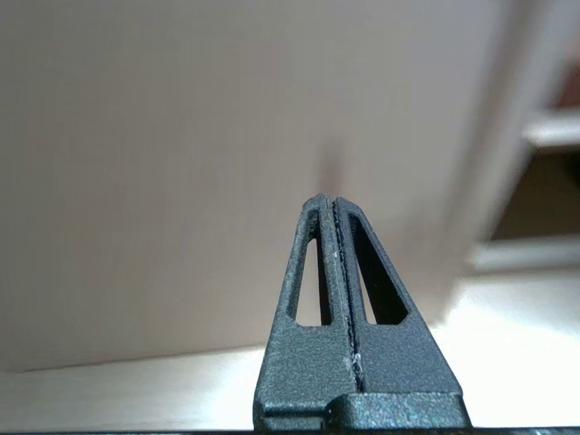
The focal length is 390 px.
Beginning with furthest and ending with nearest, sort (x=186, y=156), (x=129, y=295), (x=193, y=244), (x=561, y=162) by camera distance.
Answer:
(x=561, y=162), (x=129, y=295), (x=193, y=244), (x=186, y=156)

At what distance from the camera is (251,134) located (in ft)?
1.36

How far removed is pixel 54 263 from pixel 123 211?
0.17 metres

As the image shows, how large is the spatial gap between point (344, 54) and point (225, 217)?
254 millimetres

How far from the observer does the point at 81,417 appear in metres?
0.75

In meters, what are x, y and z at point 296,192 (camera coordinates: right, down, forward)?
(0.008, -0.031, 0.482)

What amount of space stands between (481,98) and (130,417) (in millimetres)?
790

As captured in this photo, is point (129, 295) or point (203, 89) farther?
point (129, 295)

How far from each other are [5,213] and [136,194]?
0.17 m

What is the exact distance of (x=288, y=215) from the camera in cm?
51.3

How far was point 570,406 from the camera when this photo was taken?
699 mm

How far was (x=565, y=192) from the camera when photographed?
0.91 meters

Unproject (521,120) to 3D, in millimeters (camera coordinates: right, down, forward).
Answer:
(243, -102, 410)

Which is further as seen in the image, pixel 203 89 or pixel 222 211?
pixel 222 211

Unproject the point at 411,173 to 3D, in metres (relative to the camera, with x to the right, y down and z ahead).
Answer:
(0.143, -0.053, 0.464)

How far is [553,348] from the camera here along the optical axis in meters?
0.77

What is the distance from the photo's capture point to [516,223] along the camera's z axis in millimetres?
875

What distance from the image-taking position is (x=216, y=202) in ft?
1.61

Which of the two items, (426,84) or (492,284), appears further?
(492,284)

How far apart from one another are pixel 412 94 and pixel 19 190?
446 mm

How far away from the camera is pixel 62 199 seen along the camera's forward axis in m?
0.47

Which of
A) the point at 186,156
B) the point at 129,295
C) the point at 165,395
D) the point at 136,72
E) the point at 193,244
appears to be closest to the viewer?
the point at 136,72

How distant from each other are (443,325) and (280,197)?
52.4 cm
